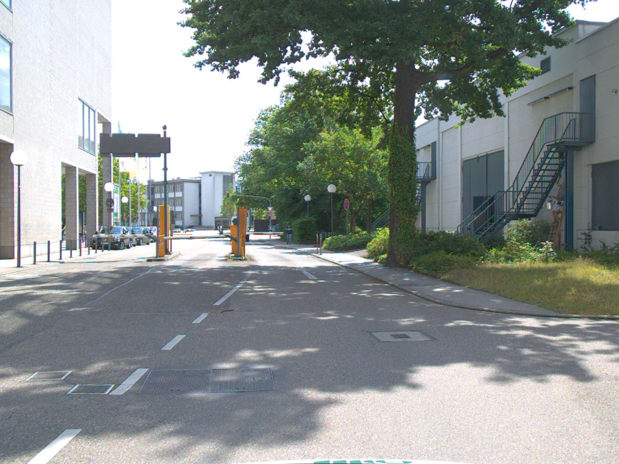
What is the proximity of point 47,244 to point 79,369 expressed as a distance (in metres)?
27.6

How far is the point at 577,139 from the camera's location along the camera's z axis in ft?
71.4

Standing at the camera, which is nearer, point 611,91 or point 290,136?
point 611,91

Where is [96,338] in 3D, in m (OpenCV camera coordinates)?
(-2.81, 1.35, 8.37)

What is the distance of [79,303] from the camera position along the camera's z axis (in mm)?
11755

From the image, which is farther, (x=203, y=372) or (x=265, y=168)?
(x=265, y=168)

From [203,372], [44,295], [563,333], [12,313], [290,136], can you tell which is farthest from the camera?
[290,136]

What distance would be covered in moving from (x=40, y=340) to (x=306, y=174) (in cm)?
4553

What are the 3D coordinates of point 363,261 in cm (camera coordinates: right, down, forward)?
(203, 107, 2352)

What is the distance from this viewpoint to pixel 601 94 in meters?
21.5

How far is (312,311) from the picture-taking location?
419 inches

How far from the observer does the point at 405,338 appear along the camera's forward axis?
8423mm

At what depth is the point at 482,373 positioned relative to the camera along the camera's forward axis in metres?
6.41

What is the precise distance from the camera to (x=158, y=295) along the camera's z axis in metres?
13.0

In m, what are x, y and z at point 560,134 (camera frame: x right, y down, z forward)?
(10.02, -3.72, 24.59)

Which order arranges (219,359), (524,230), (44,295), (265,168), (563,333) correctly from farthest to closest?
(265,168), (524,230), (44,295), (563,333), (219,359)

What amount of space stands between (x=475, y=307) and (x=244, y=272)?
347 inches

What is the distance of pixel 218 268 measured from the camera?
2051cm

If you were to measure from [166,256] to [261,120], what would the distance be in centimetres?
5048

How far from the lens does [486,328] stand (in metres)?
9.02

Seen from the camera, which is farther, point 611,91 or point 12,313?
point 611,91

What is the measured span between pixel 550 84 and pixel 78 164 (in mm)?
27473

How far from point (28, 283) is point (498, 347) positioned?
13.1 meters
